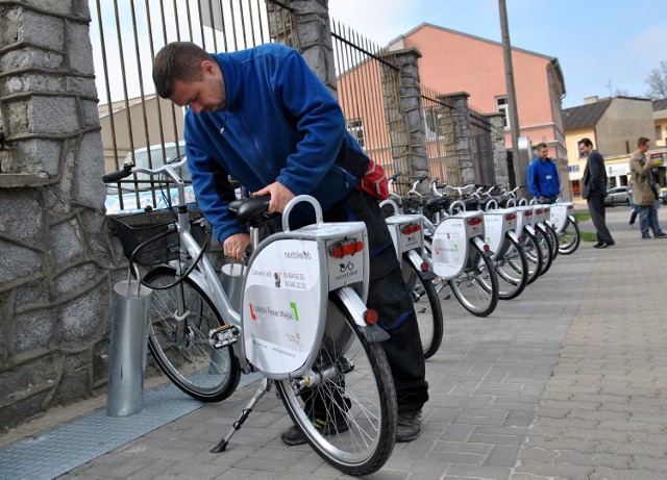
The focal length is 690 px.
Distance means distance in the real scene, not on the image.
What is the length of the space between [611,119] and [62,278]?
72.5m

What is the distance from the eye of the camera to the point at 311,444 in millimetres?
3047

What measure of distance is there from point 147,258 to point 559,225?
9.04 metres

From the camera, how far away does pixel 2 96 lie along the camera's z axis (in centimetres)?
430

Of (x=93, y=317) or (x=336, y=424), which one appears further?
(x=93, y=317)

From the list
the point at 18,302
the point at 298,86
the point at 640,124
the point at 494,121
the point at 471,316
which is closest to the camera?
the point at 298,86

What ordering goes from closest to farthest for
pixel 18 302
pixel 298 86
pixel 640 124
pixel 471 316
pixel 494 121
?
1. pixel 298 86
2. pixel 18 302
3. pixel 471 316
4. pixel 494 121
5. pixel 640 124

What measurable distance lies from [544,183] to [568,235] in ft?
5.19

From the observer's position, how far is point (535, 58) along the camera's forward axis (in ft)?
127

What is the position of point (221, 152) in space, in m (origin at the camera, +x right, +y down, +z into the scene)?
(-0.53, -0.42, 3.29)

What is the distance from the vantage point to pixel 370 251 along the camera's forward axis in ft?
10.6

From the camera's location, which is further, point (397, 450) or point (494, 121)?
point (494, 121)

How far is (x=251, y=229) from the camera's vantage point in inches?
127

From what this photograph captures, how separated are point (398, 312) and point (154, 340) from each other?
1.92 m

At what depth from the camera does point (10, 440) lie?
12.1ft

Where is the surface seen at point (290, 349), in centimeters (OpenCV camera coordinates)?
(-18, 47, 293)

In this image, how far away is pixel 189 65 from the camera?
9.68 ft

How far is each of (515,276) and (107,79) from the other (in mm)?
4552

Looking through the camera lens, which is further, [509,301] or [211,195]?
[509,301]

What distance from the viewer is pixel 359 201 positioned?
328cm

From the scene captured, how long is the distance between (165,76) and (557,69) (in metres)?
43.8

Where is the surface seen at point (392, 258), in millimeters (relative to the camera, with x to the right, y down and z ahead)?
(283, 90, 3312)

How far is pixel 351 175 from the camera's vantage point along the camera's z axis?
10.6 feet
